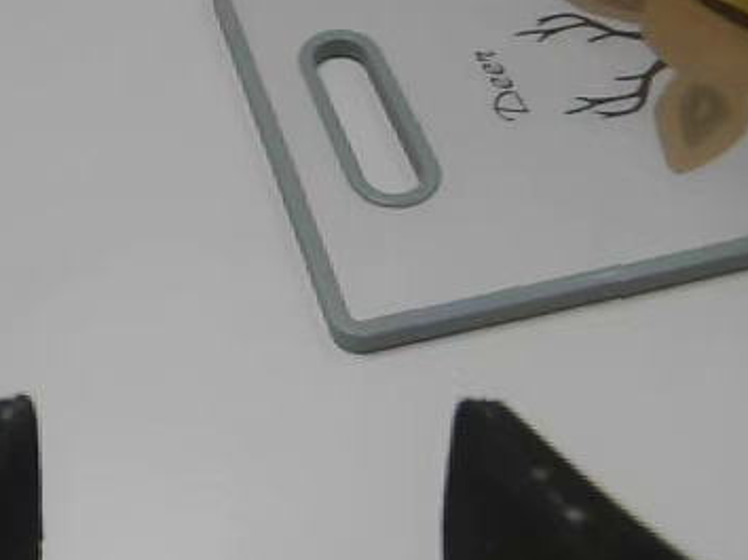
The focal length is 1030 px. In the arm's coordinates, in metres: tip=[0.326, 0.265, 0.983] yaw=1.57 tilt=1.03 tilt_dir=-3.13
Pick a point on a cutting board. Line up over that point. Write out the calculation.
Cutting board: at (427, 256)
Going straight down, the gripper lands: below the picture
Offset right in the picture: about 0.075 m
Offset up in the picture: about 0.189 m
Picture right, in the arm's axes = (cos(yaw), sin(yaw)) = (cos(1.57), sin(1.57)) = (0.001, 1.000)
Picture up, in the arm's axes = (-sin(yaw), cos(yaw)) = (-1.000, 0.001)
Move = offset right * picture right + offset up * picture up = 0.075 * (0.001, 1.000) + 0.189 * (-1.000, 0.001) = (-0.189, 0.075) m
Goal = tip + move = (0.326, 0.265) + (-0.189, 0.075) = (0.137, 0.340) m
Length of the move = sqrt((-0.189)^2 + 0.075^2) = 0.203 m
Lined up before moving (within 0.02 m)? 0.203 >= 0.02, so no
